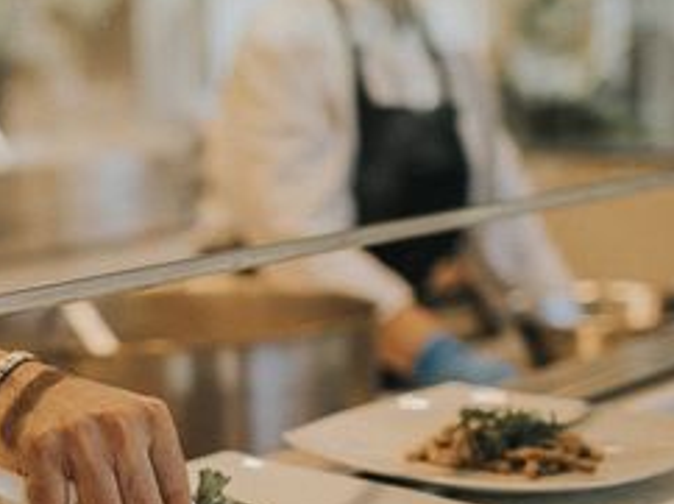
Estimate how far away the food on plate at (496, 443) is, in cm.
124.4
